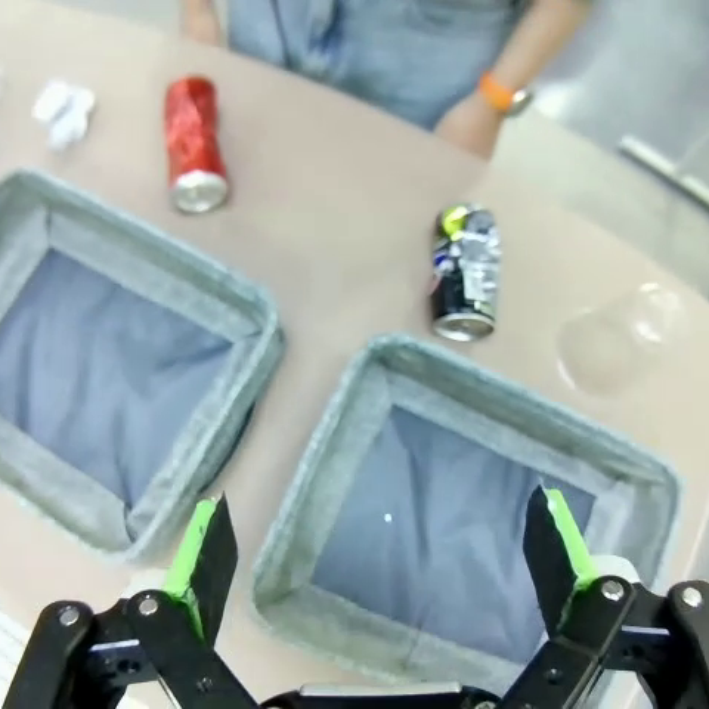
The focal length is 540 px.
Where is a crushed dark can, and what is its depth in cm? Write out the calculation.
Position in the image: (467, 247)
Endpoints: (464, 340), (469, 204)
Size in pixels = √((469 - 464)² + (340 - 204)²) = 136 px
Real size ≈ 11.8 cm
Distance from the camera = focal length · real size / size in pixels = 540 · 11.8 / 136 = 46.9 cm
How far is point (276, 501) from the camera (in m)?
0.42
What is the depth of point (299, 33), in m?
0.52
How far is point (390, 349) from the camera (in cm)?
38.1
